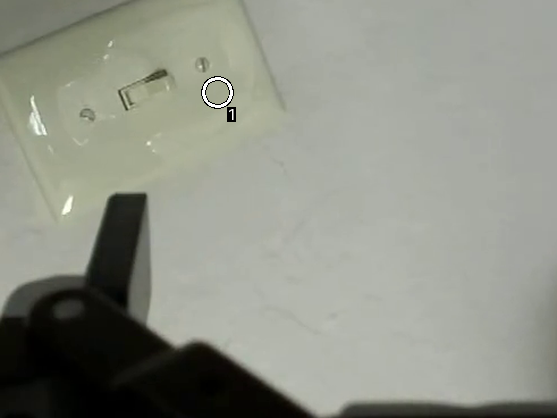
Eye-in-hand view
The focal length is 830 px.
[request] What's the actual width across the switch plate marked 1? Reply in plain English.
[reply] Close to 83 millimeters.
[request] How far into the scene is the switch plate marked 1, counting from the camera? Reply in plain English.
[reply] 401 millimeters, roughly.
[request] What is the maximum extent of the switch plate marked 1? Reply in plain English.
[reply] Approximately 123 millimeters.
